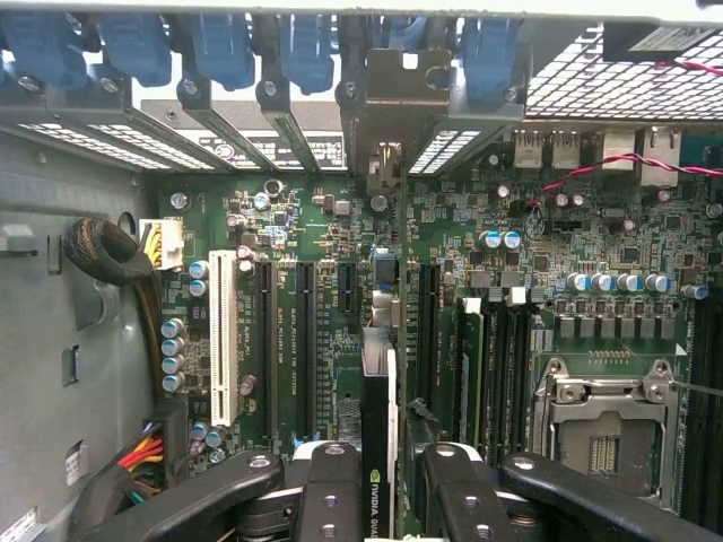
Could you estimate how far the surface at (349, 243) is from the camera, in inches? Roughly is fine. about 9 in
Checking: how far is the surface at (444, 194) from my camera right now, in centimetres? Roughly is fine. about 22 cm
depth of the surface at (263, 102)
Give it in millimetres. about 114 mm
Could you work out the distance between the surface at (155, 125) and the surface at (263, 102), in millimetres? about 41 mm
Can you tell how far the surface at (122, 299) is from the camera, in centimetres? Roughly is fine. about 20 cm
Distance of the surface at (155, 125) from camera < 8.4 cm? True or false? false
